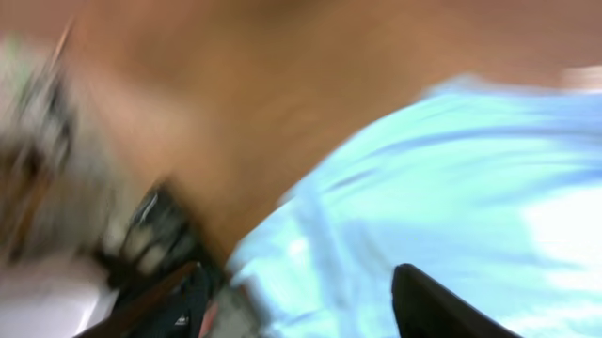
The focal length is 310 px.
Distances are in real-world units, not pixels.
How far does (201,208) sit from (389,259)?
250 mm

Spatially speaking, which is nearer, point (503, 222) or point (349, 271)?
point (503, 222)

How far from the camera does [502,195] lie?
0.264 meters

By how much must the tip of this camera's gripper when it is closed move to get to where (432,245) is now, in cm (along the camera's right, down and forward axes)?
(12.7, 3.9, 19.2)

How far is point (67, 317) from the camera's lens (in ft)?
0.713

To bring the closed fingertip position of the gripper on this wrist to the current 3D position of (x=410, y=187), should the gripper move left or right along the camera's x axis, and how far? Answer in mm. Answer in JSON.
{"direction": "right", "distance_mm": 110}

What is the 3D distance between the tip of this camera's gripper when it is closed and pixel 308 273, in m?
0.260

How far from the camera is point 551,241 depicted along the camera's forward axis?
0.248m

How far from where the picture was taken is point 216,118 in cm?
40.9

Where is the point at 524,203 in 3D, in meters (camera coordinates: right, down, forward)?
(0.192, 0.030, 0.257)

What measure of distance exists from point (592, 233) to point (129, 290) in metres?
0.376

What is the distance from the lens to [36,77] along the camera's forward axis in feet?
2.054

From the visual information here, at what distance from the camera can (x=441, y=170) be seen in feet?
0.941

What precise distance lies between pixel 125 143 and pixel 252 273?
11.96 inches

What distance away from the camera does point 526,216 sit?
256 mm

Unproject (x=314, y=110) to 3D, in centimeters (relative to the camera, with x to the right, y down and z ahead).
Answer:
(1.9, -6.5, 34.7)

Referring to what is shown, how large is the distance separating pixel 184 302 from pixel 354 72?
11.78 inches

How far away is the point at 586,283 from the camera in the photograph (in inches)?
9.34

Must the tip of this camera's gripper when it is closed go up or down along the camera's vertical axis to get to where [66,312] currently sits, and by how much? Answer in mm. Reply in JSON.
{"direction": "down", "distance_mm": 69}

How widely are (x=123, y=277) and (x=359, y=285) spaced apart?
0.722ft

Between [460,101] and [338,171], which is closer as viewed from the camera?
[460,101]

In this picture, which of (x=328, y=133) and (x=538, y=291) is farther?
(x=328, y=133)

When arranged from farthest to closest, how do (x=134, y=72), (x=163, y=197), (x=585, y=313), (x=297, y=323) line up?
(x=134, y=72)
(x=163, y=197)
(x=297, y=323)
(x=585, y=313)

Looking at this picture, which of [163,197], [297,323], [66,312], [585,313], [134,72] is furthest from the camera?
[134,72]

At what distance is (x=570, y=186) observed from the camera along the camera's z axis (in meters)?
0.244

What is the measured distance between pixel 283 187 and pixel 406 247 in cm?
14.9

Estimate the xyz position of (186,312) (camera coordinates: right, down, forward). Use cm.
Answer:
(-3.0, 3.8, 8.1)
